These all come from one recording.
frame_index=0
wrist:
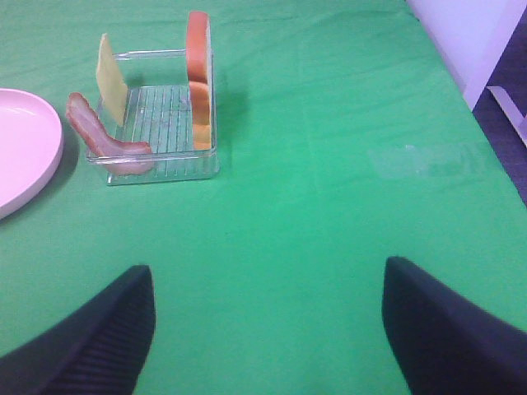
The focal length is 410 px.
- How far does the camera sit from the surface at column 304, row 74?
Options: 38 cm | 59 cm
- 59 cm
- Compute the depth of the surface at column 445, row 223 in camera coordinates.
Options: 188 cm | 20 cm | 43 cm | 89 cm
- 43 cm
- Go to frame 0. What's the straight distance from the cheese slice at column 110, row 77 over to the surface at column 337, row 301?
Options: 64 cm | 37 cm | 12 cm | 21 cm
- 37 cm
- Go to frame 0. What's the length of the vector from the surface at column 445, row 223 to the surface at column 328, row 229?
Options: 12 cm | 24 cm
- 12 cm
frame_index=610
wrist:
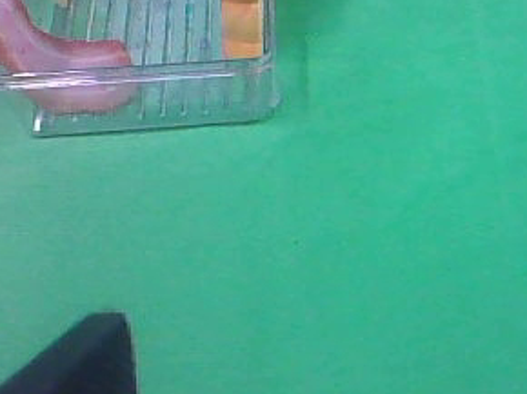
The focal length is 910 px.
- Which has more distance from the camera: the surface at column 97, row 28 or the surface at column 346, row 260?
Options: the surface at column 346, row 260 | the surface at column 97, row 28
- the surface at column 97, row 28
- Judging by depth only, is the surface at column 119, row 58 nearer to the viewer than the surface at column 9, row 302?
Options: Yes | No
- No
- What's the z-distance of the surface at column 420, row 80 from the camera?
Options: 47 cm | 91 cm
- 47 cm
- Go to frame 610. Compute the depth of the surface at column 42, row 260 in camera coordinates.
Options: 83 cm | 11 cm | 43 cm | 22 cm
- 43 cm
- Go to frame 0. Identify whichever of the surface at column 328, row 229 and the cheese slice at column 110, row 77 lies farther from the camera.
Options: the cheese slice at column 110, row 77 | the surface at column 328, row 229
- the cheese slice at column 110, row 77
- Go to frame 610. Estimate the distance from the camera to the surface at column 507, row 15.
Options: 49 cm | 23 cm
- 49 cm
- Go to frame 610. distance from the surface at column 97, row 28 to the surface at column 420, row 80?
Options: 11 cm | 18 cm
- 18 cm
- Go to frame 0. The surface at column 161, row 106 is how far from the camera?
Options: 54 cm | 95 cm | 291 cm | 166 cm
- 54 cm
